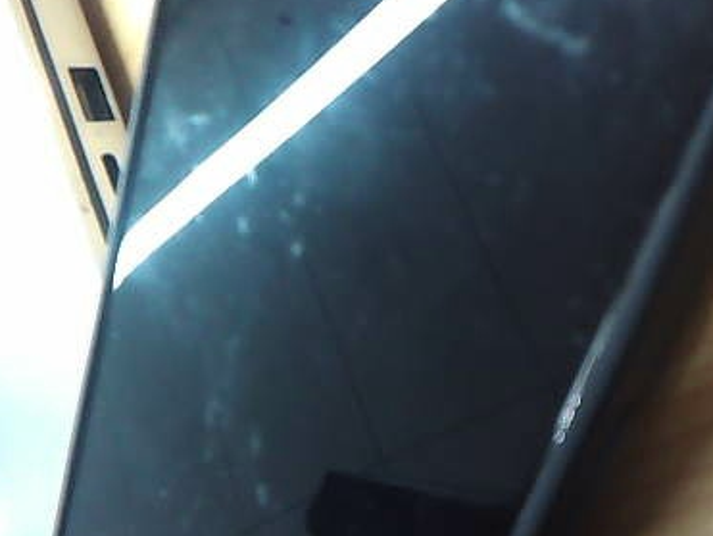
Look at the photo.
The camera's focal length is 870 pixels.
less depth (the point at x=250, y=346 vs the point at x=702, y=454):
The point at x=702, y=454
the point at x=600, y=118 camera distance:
0.070 m
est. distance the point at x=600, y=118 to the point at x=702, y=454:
0.034 m
